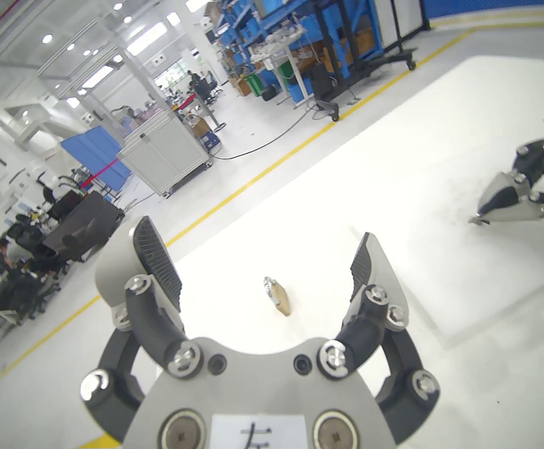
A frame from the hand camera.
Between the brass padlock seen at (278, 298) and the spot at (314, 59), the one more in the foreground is the brass padlock seen at (278, 298).
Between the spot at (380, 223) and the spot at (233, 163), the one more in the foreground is the spot at (380, 223).
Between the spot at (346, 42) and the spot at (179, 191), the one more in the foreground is the spot at (346, 42).
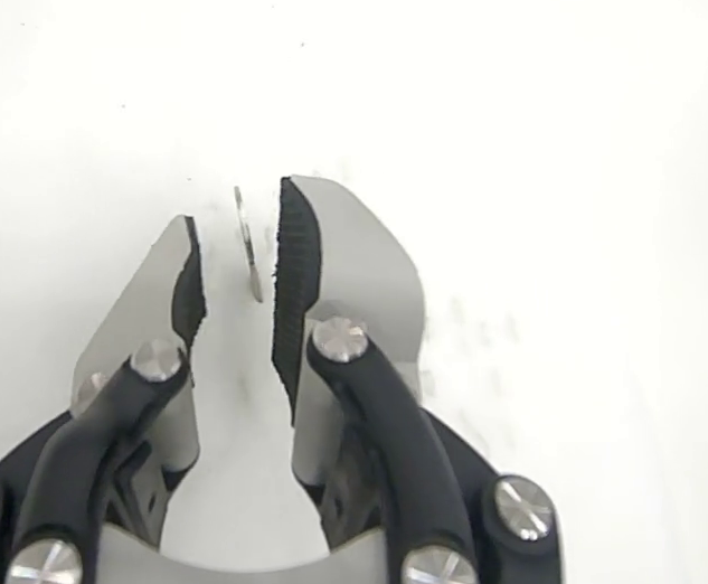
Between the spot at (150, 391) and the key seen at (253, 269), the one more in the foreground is the spot at (150, 391).
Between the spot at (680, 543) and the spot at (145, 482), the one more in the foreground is the spot at (145, 482).
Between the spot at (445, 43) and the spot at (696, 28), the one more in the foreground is the spot at (445, 43).
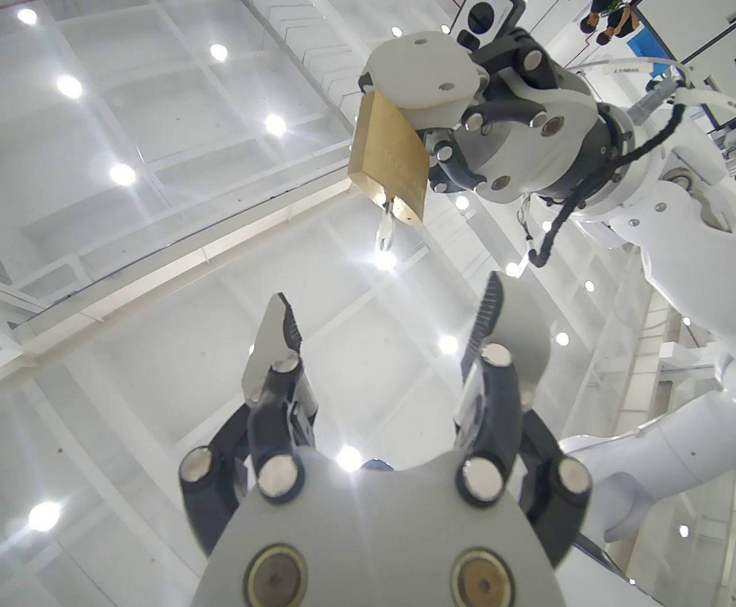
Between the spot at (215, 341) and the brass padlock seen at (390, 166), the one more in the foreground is the brass padlock seen at (390, 166).
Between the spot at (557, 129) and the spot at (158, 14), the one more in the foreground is the spot at (557, 129).
